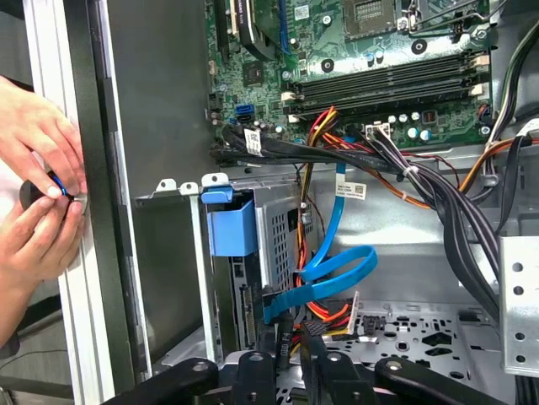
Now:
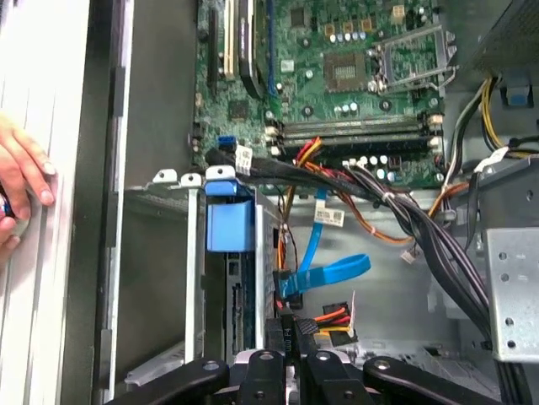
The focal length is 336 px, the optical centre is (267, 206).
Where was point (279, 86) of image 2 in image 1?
[293, 41]
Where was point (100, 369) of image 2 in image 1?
[139, 357]
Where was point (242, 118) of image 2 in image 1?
[258, 83]
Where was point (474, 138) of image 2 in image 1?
[536, 74]
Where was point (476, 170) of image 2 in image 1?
[520, 134]
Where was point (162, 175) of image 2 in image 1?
[163, 185]
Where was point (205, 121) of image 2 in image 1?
[221, 90]
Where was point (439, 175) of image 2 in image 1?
[484, 128]
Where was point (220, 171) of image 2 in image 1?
[214, 179]
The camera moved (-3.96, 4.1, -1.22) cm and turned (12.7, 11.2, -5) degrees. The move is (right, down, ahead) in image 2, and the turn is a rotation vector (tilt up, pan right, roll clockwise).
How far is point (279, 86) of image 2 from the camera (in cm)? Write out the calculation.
In image 1: (293, 41)
Lens distortion: small
With the camera's turn undone = (293, 41) rotated by (-12.7, -11.2, 5) degrees = (238, 126)
Parallax in x = 238 - 279 = -41 px
Pixels from centre = 238 - 267 = -29 px
Depth = (focal length * move right - pixels from centre * move ahead) / parallax = (336 * (-3.96) - (-29) * (-1.22)) / (-41) = (-1330.56 - 35.38) / (-41) = -1365.94 / (-41) = 33.3 cm
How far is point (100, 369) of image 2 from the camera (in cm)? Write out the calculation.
In image 1: (139, 357)
Lens distortion: small
With the camera's turn undone = (139, 357) rotated by (-12.7, -11.2, 5) degrees = (9, 465)
Parallax in y = 465 - 369 = 96 px
Pixels from centre = 465 - 206 = 259 px
Depth = (focal length * move down - pixels from centre * move ahead) / parallax = (336 * 4.1 - 259 * (-1.22)) / 96 = (1377.6 - (-315.98)) / 96 = 1693.58 / 96 = 17.6 cm
